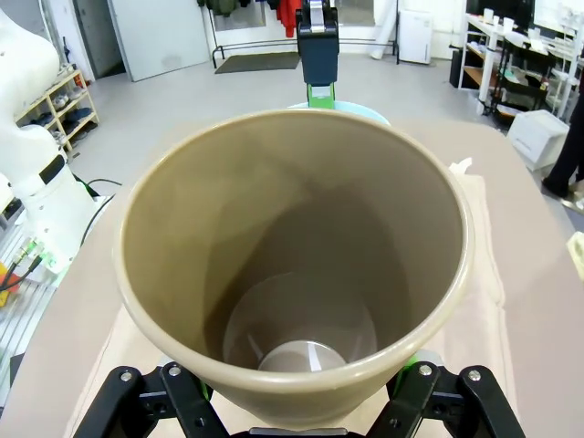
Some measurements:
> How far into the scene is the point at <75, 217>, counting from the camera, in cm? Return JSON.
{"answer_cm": 49.6}
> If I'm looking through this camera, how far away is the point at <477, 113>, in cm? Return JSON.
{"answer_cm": 229.9}
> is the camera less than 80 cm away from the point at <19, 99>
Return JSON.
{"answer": true}
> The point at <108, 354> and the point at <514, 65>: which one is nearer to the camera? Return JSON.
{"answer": "point at <108, 354>"}
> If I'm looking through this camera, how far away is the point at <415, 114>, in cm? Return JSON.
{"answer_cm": 229.0}
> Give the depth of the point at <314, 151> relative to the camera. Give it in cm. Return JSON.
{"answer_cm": 12.1}
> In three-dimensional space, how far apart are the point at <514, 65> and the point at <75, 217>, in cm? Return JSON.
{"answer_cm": 269.3}
